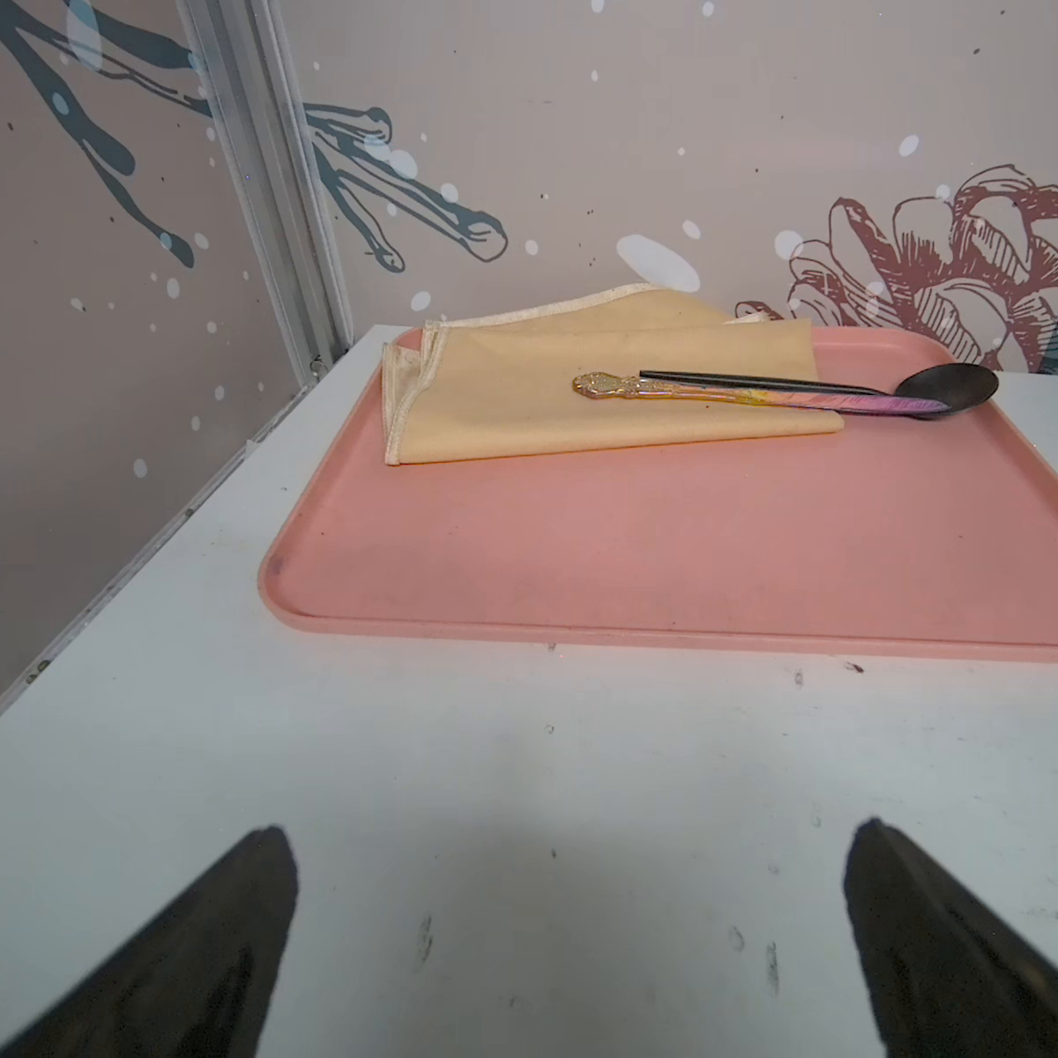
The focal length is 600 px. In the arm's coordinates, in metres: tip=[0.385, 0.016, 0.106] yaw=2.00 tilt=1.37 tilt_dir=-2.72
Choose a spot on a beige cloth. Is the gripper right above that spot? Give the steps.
Beige cloth: at (480, 394)
Spot straight below the gripper: (568, 1030)
Gap right in the picture ≈ -0.053 m
Gap up in the picture ≈ 0.286 m
Picture right, in the arm's axes = (cos(yaw), sin(yaw)) = (cos(2.00), sin(2.00)) = (-0.416, 0.909)
Picture up, in the arm's axes = (-sin(yaw), cos(yaw)) = (-0.909, -0.416)
Move = gap right × picture right + gap up × picture up = -0.053 × (-0.416, 0.909) + 0.286 × (-0.909, -0.416) = (-0.238, -0.167) m
New position = tip + move = (0.385, 0.016) + (-0.238, -0.167) = (0.147, -0.151) m
Length of the move = √((-0.238)² + (-0.167)²) = 0.291 m
Lined up (within 0.02 m)? 0.291 ≥ 0.02, so no
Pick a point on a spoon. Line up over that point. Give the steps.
Spoon: at (962, 387)
Spot straight below the gripper: (568, 1030)
Gap right in the picture ≈ 0.236 m
Gap up in the picture ≈ 0.277 m
Picture right, in the arm's axes = (cos(yaw), sin(yaw)) = (cos(2.00), sin(2.00)) = (-0.416, 0.909)
Picture up, in the arm's axes = (-sin(yaw), cos(yaw)) = (-0.909, -0.416)
Move = gap right × picture right + gap up × picture up = 0.236 × (-0.416, 0.909) + 0.277 × (-0.909, -0.416) = (-0.350, 0.099) m
New position = tip + move = (0.385, 0.016) + (-0.350, 0.099) = (0.035, 0.115) m
Length of the move = √((-0.350)² + 0.099²) = 0.364 m
Lined up before moving (within 0.02 m)? 0.364 ≥ 0.02, so no
